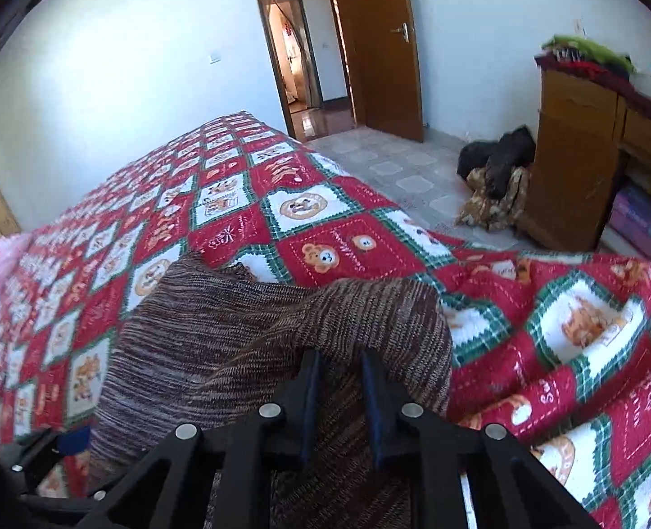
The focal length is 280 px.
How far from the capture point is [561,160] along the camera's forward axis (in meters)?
0.63

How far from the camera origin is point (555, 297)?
0.404ft

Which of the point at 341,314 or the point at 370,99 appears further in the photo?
the point at 370,99

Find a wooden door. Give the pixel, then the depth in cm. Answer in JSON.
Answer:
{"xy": [381, 51], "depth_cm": 173.2}

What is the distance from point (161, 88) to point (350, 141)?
164.2 centimetres

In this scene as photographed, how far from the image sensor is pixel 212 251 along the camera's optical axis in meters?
0.27

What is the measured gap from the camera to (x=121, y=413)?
0.11m

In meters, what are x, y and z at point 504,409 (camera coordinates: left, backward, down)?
(-0.077, -0.088, 0.062)

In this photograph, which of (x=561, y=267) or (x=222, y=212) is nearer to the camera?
(x=561, y=267)

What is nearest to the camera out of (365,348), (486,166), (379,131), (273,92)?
(365,348)

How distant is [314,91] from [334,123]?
111.5 centimetres

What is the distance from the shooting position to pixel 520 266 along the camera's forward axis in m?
0.16

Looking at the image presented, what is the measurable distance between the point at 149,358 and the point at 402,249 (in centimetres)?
19.8

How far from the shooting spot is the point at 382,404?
7.7 cm

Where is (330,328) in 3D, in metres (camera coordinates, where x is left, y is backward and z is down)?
(-0.002, -0.116, 0.027)

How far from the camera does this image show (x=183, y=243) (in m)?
0.30

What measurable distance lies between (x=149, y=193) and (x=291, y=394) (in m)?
0.61

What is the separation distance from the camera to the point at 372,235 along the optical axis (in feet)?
0.78

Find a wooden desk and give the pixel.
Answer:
[583,165]

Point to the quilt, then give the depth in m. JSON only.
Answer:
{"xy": [561, 336], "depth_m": 0.106}
